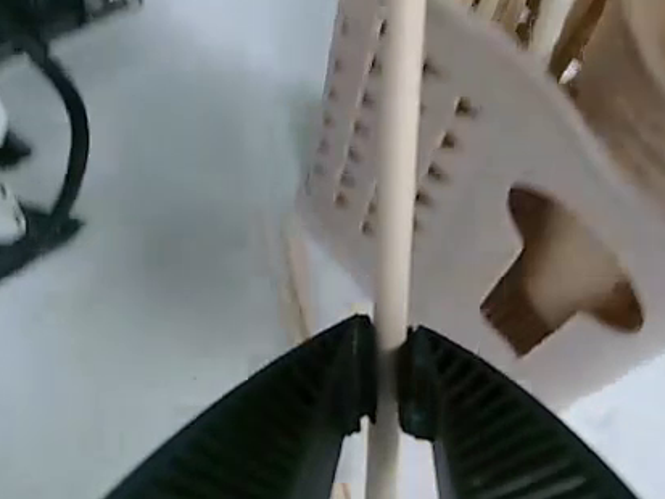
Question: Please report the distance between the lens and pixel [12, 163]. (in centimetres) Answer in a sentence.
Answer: Pixel [12, 163] appears at a camera distance of 32.9 cm.

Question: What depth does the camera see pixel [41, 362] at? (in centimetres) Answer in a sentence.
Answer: Looking through the camera, pixel [41, 362] is about 30.0 cm away.

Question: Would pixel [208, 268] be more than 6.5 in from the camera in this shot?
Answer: yes

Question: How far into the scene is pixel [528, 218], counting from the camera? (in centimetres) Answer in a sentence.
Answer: From where the picture was taken, pixel [528, 218] is about 20.6 cm away.

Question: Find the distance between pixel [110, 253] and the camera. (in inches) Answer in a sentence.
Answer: From the viewpoint of this photo, pixel [110, 253] is 12.7 in away.

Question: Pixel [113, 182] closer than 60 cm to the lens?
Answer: yes

